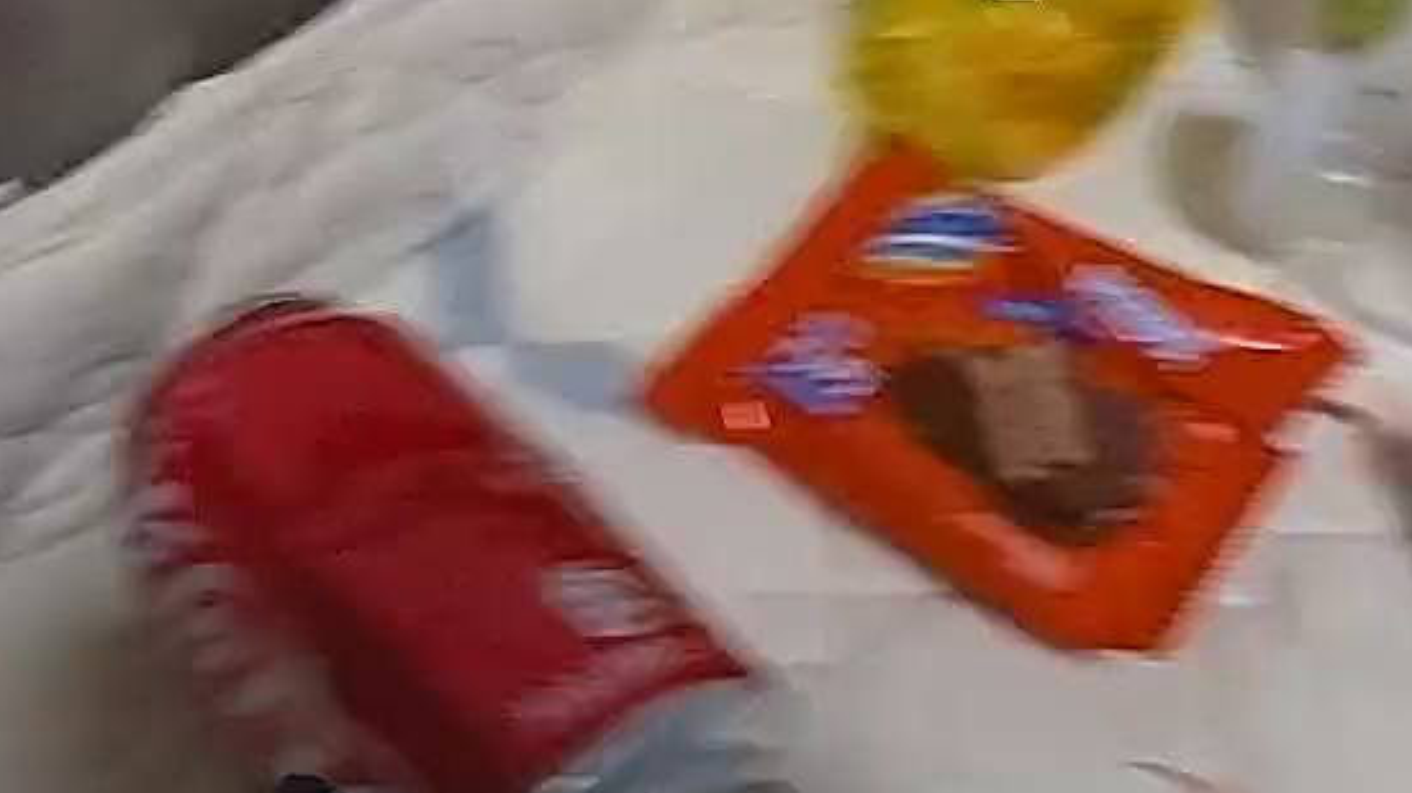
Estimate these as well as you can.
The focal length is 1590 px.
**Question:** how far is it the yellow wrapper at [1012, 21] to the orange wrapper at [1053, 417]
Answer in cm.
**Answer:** about 9.7 cm

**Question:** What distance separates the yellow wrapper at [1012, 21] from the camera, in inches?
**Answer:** about 13.1 in

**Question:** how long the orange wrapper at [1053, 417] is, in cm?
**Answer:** about 10.3 cm

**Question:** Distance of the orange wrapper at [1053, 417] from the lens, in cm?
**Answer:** about 28.4 cm

